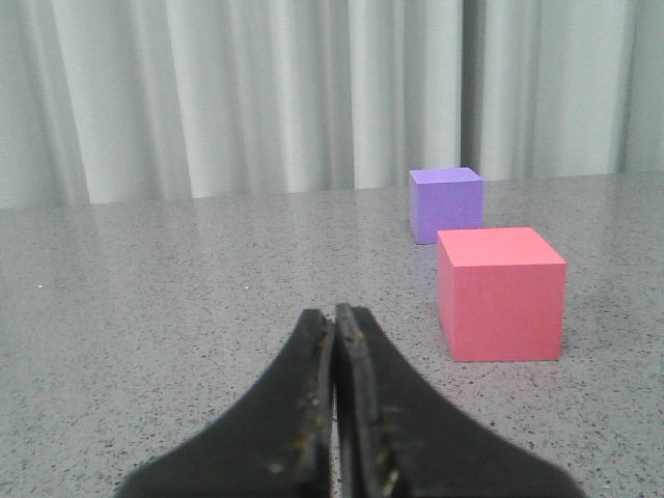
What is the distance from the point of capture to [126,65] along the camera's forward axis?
694mm

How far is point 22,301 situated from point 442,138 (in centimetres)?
52.5

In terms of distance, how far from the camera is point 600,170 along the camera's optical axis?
0.71 metres

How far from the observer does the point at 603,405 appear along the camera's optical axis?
0.25 meters

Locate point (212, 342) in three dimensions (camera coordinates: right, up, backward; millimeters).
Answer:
(-79, -77, -334)

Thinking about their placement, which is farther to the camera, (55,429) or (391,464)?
(55,429)

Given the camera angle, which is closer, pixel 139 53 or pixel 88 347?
pixel 88 347

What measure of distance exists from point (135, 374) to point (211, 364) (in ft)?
0.15

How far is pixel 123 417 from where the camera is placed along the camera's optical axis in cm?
26.9

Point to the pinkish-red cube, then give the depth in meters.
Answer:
[501,294], 0.281 meters

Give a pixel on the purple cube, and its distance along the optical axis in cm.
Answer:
(446, 203), 47.3 cm

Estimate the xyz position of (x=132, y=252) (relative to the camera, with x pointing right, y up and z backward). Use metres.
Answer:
(-0.203, -0.027, -0.516)

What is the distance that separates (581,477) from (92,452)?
220mm

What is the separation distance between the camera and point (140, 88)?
2.334 ft

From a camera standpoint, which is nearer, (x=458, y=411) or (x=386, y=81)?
(x=458, y=411)

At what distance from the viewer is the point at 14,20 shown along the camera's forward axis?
67.2 centimetres

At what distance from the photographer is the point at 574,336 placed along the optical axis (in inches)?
12.39

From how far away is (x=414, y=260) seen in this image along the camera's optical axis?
1.467 ft

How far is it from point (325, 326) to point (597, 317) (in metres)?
0.29
